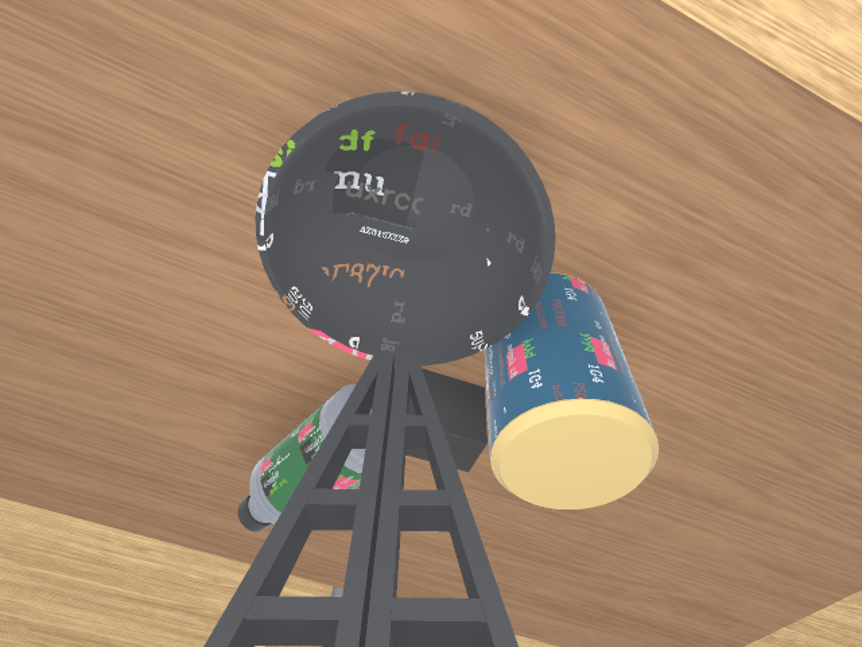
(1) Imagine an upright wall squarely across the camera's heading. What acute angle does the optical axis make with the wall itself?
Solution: roughly 36 degrees
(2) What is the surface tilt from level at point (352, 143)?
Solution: roughly 46 degrees
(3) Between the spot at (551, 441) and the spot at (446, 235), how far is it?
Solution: roughly 4.9 in
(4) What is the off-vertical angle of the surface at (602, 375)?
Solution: roughly 0 degrees
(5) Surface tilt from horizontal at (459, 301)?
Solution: roughly 54 degrees
